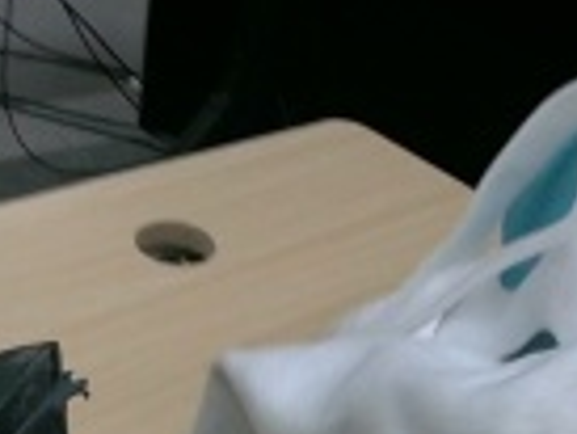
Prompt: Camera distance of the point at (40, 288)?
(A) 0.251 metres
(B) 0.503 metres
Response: (B) 0.503 metres

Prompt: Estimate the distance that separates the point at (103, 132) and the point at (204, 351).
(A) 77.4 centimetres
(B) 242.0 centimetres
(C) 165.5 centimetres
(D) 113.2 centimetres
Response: (C) 165.5 centimetres

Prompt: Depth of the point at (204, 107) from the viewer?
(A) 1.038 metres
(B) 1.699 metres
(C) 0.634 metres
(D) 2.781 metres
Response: (B) 1.699 metres

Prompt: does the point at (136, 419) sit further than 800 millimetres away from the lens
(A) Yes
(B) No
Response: (B) No

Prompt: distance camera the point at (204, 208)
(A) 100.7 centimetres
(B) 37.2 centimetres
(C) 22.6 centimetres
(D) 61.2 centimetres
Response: (D) 61.2 centimetres

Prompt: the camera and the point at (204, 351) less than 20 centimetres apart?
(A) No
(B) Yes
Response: (A) No

